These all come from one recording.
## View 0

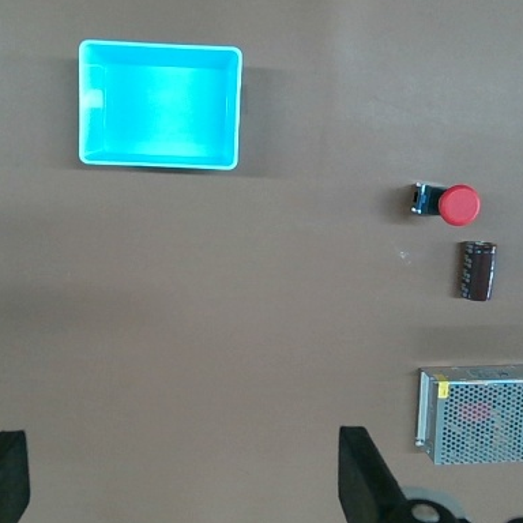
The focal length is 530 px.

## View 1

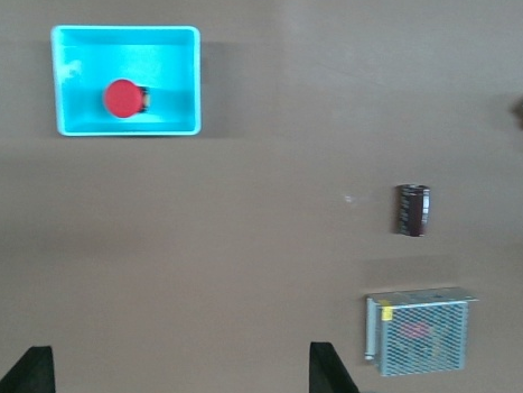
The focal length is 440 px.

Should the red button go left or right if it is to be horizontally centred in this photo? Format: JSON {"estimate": "right"}
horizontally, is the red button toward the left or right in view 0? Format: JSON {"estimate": "right"}
